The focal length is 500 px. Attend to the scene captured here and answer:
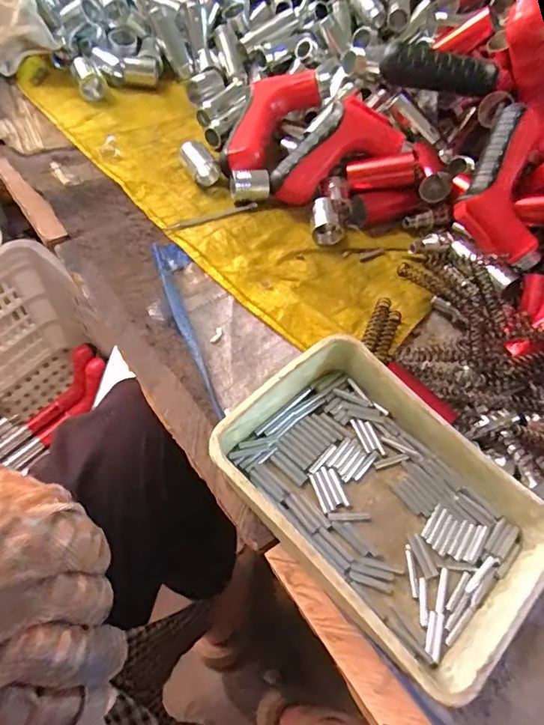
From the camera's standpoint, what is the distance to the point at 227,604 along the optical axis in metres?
0.78

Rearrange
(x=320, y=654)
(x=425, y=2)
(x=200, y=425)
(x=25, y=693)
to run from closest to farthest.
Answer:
(x=25, y=693) → (x=200, y=425) → (x=425, y=2) → (x=320, y=654)

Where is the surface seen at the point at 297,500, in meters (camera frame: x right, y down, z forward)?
(0.017, 0.092, 0.336)

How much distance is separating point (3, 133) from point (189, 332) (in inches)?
11.30

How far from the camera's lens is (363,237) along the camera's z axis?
0.48 m

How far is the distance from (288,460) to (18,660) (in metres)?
0.21

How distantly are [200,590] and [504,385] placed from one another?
1.451ft

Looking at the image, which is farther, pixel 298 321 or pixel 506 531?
pixel 298 321

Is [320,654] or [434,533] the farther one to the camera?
[320,654]

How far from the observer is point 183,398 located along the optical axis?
37.1 centimetres

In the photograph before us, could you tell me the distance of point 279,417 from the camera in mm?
360

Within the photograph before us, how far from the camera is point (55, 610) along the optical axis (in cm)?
18.1

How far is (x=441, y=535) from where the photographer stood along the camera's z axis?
340mm

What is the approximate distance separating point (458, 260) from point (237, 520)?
0.978 feet

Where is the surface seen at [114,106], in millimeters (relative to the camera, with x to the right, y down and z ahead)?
(-165, -267, 525)

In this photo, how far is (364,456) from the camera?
0.36 metres

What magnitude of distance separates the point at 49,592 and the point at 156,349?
0.744 feet

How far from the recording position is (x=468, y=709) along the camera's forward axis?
0.29 meters

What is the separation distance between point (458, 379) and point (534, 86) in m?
0.28

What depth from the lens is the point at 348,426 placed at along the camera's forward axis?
1.215ft

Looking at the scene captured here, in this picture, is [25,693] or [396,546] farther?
[396,546]

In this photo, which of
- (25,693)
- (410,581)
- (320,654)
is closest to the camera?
(25,693)

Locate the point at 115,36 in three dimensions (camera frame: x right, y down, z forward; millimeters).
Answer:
(-169, -351, 540)
